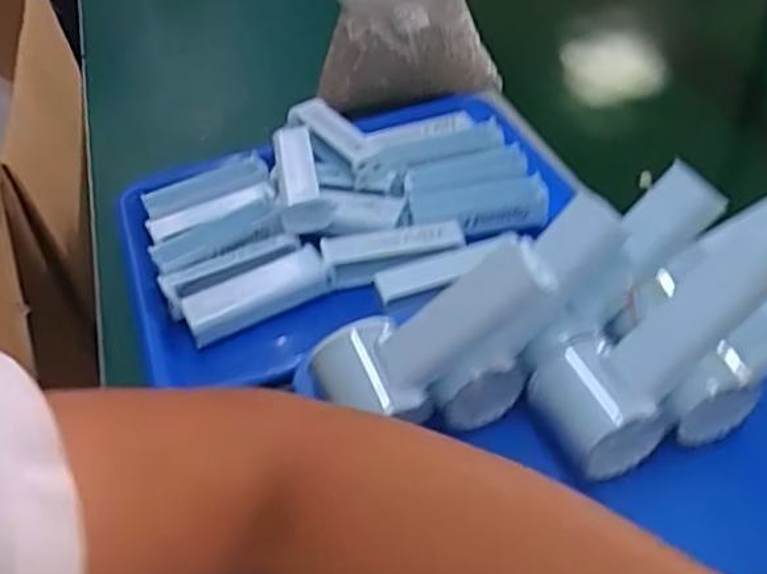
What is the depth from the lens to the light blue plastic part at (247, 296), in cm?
55.9
